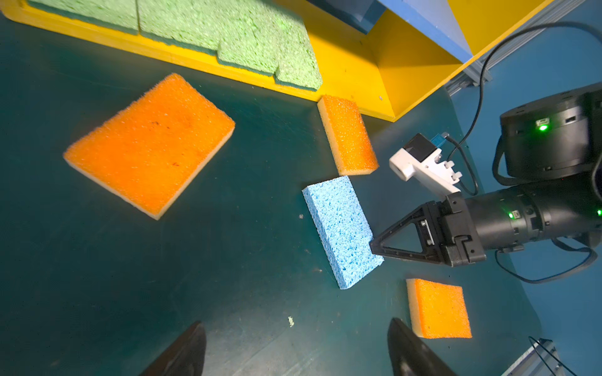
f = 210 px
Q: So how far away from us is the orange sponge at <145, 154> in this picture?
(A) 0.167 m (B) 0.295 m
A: (A) 0.167 m
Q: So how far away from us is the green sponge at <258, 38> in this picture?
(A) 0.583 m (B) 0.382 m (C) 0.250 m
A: (C) 0.250 m
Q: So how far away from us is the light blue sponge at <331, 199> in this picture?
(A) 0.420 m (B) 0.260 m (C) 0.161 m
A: (B) 0.260 m
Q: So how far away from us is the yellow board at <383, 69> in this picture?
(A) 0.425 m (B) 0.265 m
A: (A) 0.425 m
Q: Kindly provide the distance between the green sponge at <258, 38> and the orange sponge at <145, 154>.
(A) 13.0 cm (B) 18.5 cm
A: (B) 18.5 cm
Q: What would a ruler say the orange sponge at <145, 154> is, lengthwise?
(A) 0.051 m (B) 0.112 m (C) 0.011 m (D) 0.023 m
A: (B) 0.112 m
